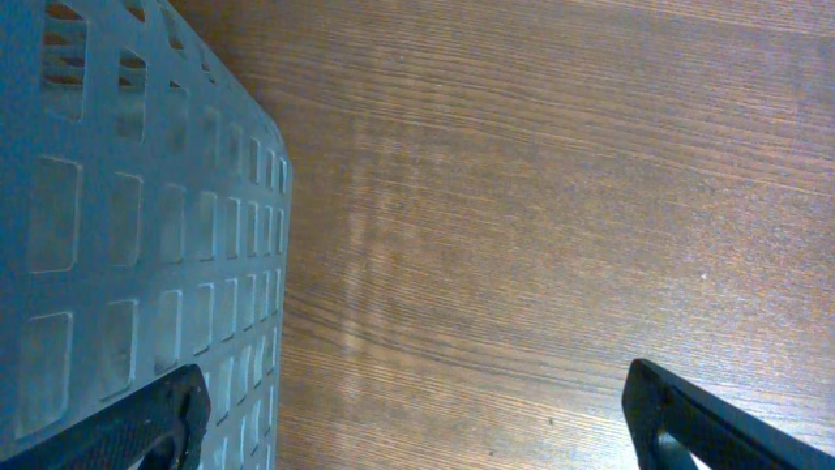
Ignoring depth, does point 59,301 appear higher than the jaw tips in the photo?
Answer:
yes
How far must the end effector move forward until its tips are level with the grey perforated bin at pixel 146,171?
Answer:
0.055 meters
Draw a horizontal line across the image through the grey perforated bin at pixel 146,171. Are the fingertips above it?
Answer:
no
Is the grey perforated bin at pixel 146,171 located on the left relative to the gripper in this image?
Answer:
yes
